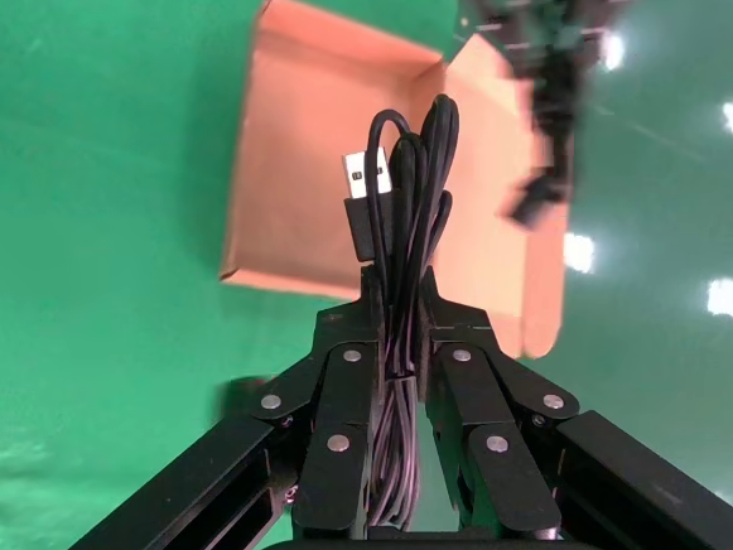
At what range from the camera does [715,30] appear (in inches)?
30.65

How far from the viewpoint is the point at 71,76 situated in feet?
1.34

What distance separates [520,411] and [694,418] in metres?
0.73

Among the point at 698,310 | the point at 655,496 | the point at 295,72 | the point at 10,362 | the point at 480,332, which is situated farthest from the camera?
the point at 698,310

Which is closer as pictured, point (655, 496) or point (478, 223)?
point (655, 496)

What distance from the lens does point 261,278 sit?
444 mm

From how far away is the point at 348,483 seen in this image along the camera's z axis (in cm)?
7.8

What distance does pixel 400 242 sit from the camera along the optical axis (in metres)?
0.14

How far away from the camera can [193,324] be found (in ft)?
1.42

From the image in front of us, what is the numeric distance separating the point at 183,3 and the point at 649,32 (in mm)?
585

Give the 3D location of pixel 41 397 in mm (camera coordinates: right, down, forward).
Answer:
(-230, 87, 384)

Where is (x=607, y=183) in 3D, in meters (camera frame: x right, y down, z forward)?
(0.288, -0.109, 0.657)

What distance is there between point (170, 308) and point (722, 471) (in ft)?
2.36

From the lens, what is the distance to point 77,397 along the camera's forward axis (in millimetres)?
394

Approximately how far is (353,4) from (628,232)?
41.5 cm

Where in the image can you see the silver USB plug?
[357,174]

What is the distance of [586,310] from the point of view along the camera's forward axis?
0.62m

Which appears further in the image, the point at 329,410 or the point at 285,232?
the point at 285,232
